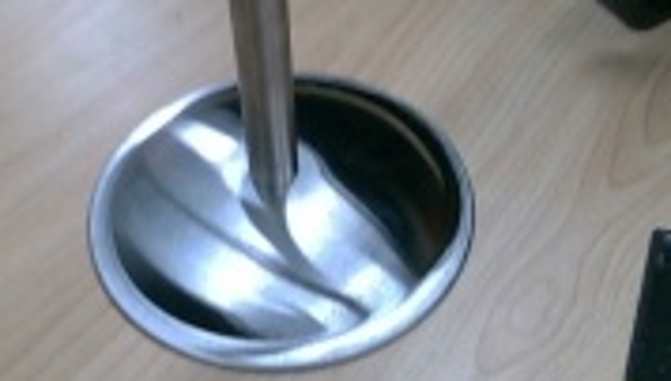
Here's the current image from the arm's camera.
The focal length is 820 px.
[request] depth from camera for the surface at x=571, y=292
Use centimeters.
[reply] 29.8 centimeters.
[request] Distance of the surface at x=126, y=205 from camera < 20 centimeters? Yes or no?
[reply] No.
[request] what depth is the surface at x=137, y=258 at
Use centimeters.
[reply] 29.9 centimeters.
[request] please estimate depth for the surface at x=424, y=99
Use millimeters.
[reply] 363 millimeters.
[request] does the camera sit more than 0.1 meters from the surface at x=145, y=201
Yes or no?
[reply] Yes.
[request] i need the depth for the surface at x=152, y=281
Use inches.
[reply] 11.5 inches.
